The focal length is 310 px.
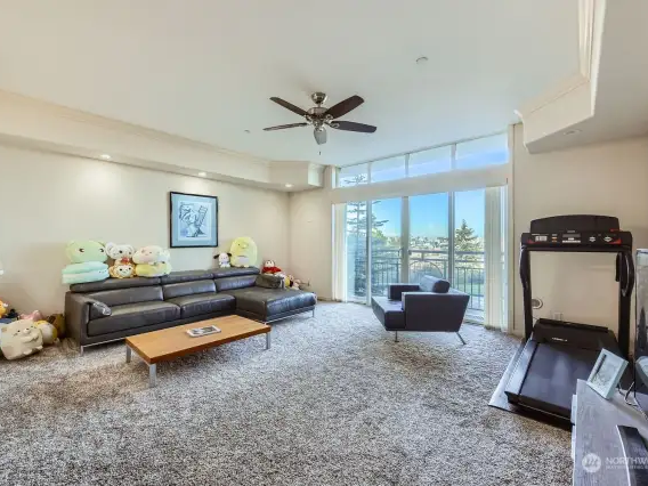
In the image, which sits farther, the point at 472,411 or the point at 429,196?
the point at 429,196

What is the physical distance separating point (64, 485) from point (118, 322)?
2234 mm

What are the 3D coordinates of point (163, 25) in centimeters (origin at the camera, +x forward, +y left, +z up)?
(220, 115, 155)

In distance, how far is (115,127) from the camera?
157 inches

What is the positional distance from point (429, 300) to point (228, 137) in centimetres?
354

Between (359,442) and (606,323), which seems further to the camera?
(606,323)

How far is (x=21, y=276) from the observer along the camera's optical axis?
3730 mm

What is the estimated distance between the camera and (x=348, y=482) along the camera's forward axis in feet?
5.44

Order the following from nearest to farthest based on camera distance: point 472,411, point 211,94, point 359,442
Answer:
point 359,442, point 472,411, point 211,94

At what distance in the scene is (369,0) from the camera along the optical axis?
2.00 m

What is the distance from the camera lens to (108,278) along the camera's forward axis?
163 inches

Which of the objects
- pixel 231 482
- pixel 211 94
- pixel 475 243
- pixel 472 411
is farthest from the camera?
pixel 475 243

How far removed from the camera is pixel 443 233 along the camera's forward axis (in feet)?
17.0

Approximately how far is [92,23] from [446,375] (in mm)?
4014

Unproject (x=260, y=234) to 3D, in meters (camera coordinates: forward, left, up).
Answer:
(6.50, 1.33, 0.18)

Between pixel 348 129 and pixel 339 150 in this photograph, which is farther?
pixel 339 150

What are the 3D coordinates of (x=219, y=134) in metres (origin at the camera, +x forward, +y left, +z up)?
(4.41, 1.49, 1.55)

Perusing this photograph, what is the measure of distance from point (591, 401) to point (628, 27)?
198 centimetres

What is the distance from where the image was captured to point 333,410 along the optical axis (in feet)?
7.74

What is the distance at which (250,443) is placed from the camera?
6.40ft

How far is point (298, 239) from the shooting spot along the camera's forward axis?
694 centimetres

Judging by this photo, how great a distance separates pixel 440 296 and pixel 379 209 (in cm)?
256

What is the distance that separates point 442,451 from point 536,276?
307 cm
